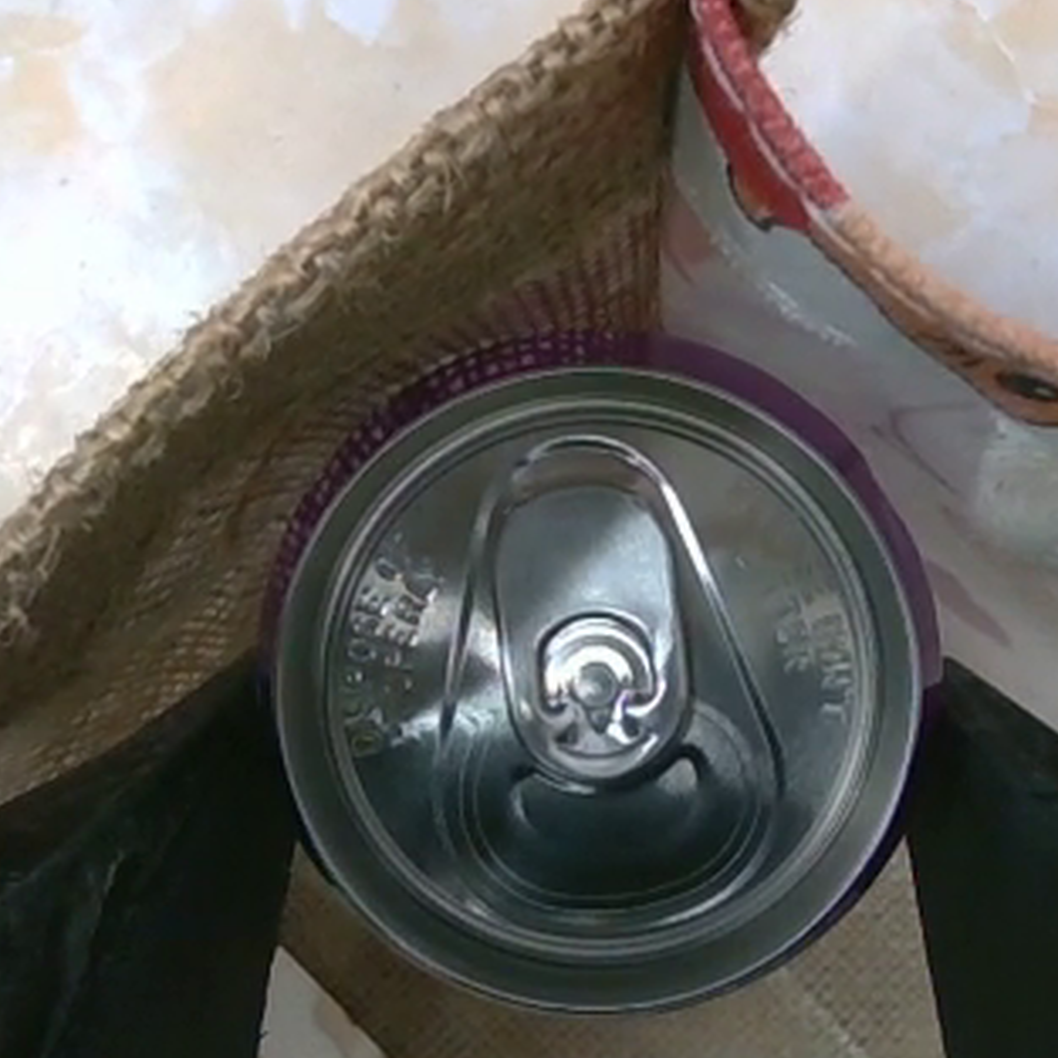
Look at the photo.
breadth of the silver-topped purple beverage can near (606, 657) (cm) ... 5.9
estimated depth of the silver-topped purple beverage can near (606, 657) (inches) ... 4.6
